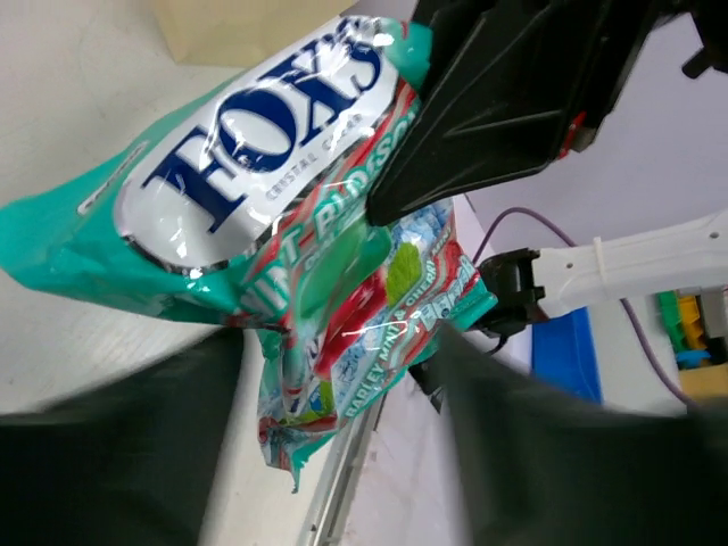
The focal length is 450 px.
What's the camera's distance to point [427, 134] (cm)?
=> 13.6 cm.
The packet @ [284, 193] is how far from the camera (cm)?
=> 10.5 cm.
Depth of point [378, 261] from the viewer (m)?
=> 0.159 m.
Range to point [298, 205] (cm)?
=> 10.7 cm.
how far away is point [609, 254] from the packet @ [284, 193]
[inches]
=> 16.9 in.
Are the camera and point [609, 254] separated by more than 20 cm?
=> Yes.
